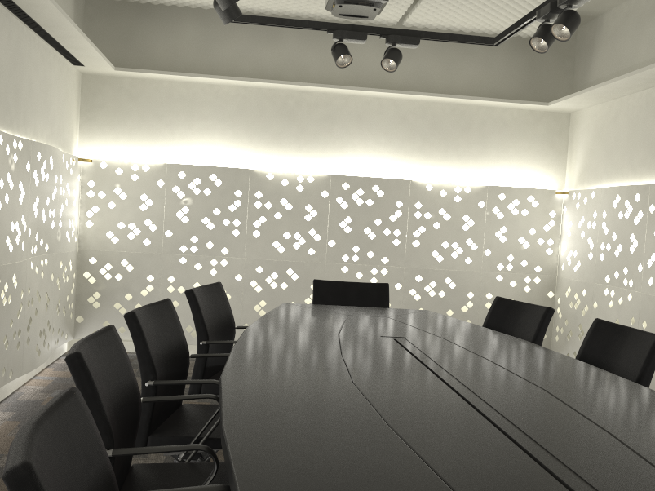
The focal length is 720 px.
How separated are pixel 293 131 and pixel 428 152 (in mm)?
1046

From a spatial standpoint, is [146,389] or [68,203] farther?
[68,203]

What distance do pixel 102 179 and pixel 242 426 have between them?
407cm

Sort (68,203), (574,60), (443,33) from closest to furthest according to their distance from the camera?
(443,33)
(68,203)
(574,60)

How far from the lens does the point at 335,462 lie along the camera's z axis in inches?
49.8

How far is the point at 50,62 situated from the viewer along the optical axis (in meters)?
4.45

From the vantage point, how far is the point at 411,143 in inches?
218

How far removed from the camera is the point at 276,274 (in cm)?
546

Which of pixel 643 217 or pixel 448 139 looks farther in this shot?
pixel 448 139

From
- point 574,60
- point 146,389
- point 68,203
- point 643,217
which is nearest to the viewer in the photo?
point 146,389

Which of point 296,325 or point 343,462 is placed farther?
point 296,325

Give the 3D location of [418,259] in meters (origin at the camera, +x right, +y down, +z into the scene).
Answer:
(0.68, 0.11, 5.42)

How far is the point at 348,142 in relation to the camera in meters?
5.48

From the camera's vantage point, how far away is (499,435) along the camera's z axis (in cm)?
151

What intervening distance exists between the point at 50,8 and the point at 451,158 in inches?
123

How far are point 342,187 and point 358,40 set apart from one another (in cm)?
168

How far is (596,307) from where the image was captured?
5048 millimetres

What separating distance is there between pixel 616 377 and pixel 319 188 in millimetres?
3367

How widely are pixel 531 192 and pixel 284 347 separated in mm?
3625

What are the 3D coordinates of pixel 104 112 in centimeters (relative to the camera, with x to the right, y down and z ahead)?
(-162, -97, 527)

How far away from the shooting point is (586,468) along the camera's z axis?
132cm

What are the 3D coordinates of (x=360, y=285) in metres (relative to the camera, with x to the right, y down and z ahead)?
(0.18, 0.21, 3.91)

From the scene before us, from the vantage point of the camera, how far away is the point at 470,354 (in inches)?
96.1
